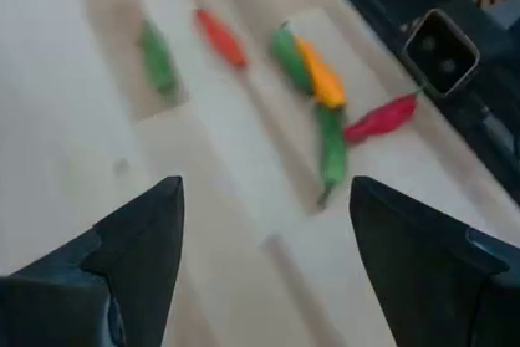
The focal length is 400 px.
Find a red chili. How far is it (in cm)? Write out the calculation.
Pixel: (385, 118)
Opposite edges: (345, 138), (416, 104)
Apparent size = sqrt((416 - 345)^2 + (138 - 104)^2) = 79 px
Physical size ≈ 5.0 cm
Distance = focal length * physical size / apparent size = 400 * 5.0 / 79 = 25.3 cm
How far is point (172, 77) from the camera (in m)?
0.271
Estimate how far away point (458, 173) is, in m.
0.241
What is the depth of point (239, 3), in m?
0.306
